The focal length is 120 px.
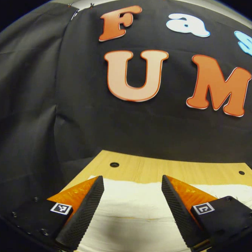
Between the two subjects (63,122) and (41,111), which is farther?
(63,122)

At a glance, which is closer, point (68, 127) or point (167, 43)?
point (167, 43)

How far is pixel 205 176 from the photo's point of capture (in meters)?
0.589

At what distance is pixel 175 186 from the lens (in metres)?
0.108

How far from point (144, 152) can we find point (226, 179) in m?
0.650

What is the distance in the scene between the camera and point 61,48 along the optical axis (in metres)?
0.584

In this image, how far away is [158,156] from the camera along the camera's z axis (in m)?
0.795

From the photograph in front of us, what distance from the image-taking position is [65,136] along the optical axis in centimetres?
75.9

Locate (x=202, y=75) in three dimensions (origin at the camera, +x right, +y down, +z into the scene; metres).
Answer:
(0.399, -0.308, 0.482)

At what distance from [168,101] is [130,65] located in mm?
315

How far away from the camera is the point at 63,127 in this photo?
0.740 metres

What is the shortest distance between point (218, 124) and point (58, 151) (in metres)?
1.059

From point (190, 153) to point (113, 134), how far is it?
0.554 metres

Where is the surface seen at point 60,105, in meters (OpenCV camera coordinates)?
(-0.442, -0.154, 0.710)

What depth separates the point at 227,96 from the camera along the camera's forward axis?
46.7cm

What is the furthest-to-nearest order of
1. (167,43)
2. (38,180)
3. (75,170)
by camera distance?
(75,170), (38,180), (167,43)

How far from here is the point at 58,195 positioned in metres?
0.085

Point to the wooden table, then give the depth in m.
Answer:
(177, 167), 0.697 m
